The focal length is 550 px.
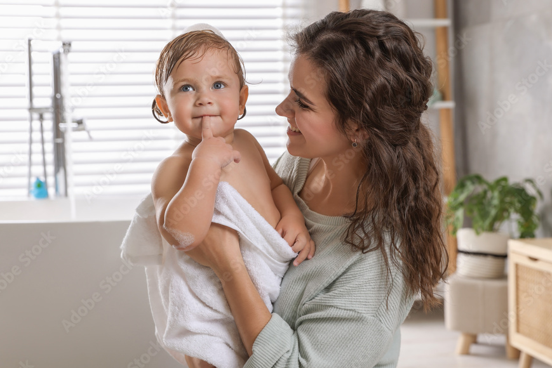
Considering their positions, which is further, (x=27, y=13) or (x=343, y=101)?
(x=27, y=13)

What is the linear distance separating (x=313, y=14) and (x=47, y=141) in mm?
1750

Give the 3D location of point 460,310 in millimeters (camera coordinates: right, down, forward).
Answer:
(958, 657, 2869)

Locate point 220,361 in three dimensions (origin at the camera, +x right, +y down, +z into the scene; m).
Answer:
(-0.11, 0.34, 1.03)

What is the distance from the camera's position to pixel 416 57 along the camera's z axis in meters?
1.08

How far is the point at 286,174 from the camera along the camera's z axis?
1.35 m

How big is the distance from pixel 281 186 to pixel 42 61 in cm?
240

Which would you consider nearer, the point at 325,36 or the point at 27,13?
the point at 325,36

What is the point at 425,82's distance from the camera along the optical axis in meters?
1.09

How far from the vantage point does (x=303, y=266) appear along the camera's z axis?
1.10 meters

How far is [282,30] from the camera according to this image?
3.42m

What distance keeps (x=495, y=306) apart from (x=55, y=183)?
7.59ft

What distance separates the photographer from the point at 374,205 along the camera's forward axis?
107 centimetres

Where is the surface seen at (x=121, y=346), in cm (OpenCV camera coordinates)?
(-43, 46, 152)

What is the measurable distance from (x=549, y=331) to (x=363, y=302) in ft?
5.96

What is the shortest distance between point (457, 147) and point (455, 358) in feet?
4.75

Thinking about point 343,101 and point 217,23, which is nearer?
point 343,101

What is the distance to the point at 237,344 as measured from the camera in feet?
3.48

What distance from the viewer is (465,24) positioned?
3.56 metres

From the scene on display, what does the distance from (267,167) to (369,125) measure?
30 centimetres

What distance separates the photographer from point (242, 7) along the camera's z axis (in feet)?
11.0
